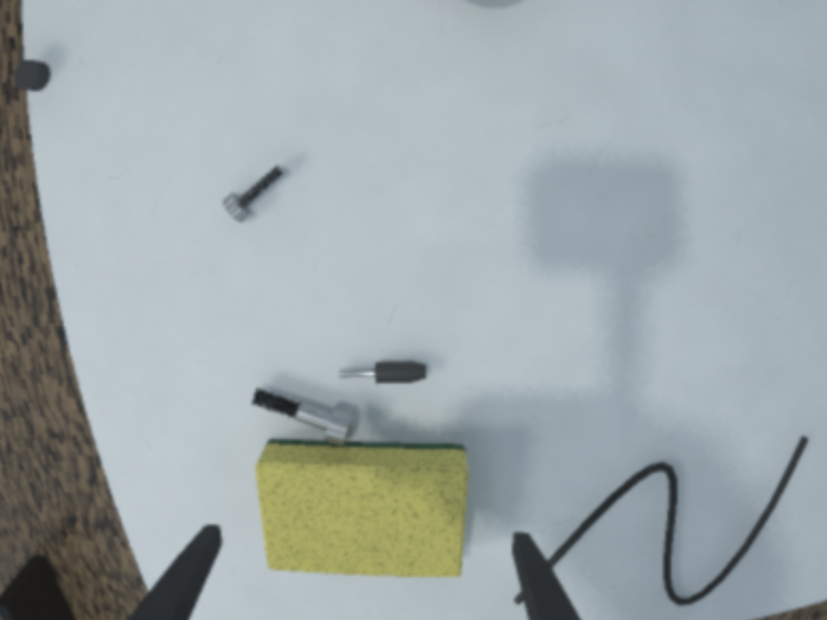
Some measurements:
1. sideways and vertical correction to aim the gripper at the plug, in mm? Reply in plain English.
Shift 4 millimeters to the right and 2 millimeters up.
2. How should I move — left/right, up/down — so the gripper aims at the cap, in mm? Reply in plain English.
Translate 174 millimeters to the left and 156 millimeters up.
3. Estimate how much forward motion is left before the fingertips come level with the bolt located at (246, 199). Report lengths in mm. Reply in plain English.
Around 135 millimeters forward.
